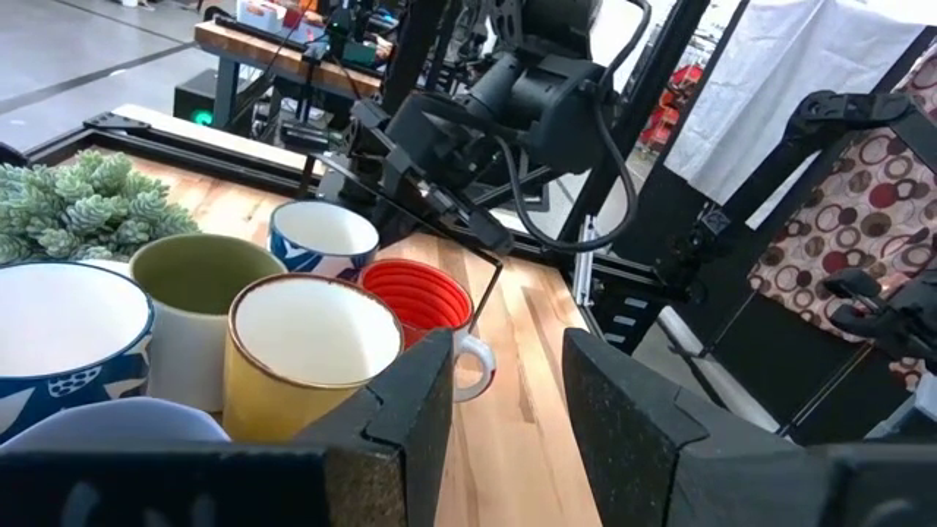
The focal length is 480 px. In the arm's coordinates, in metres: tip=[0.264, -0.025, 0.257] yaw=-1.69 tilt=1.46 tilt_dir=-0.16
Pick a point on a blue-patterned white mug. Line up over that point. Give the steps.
Blue-patterned white mug: at (76, 309)
Where the gripper would land: below the image
Offset right in the image ~ -0.176 m
Offset up in the image ~ 0.105 m
Image right, in the arm's axes = (cos(yaw), sin(yaw)) = (cos(-1.69), sin(-1.69)) = (-0.119, -0.993)
Image up, in the arm's axes = (-sin(yaw), cos(yaw)) = (0.993, -0.119)
Move = offset right * image right + offset up * image up = -0.176 * (-0.119, -0.993) + 0.105 * (0.993, -0.119) = (0.125, 0.162) m
Goal = tip + move = (0.264, -0.025) + (0.125, 0.162) = (0.389, 0.137) m
Distance to move = sqrt(0.125**2 + 0.162**2) = 0.205 m
Lined up before the move (within 0.02 m)? 0.205 >= 0.02, so no
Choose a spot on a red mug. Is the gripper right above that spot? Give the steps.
Red mug: at (420, 293)
Where the gripper would land: below the image
Offset right in the image ~ -0.009 m
Offset up in the image ~ 0.239 m
Image right, in the arm's axes = (cos(yaw), sin(yaw)) = (cos(-1.69), sin(-1.69)) = (-0.119, -0.993)
Image up, in the arm's axes = (-sin(yaw), cos(yaw)) = (0.993, -0.119)
Move = offset right * image right + offset up * image up = -0.009 * (-0.119, -0.993) + 0.239 * (0.993, -0.119) = (0.238, -0.020) m
Goal = tip + move = (0.264, -0.025) + (0.238, -0.020) = (0.502, -0.045) m
Distance to move = sqrt(0.238**2 + (-0.020)**2) = 0.239 m
Lined up (within 0.02 m)? 0.239 >= 0.02, so no
